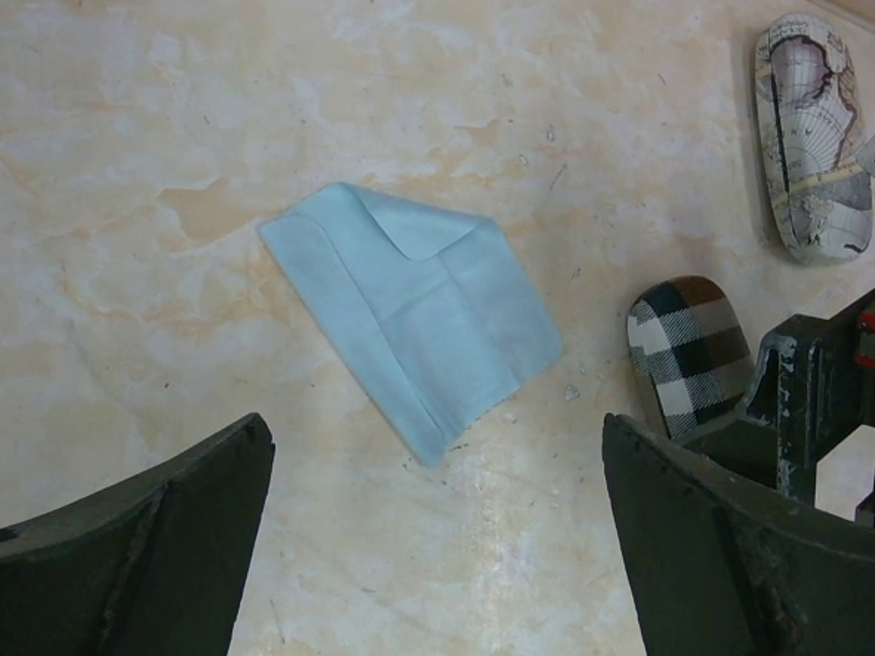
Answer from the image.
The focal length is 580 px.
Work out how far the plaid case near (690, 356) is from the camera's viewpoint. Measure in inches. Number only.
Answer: 11.3
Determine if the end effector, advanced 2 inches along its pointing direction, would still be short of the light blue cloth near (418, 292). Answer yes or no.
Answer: Yes
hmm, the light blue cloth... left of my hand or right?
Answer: left
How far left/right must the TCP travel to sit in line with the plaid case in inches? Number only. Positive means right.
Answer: 4.9
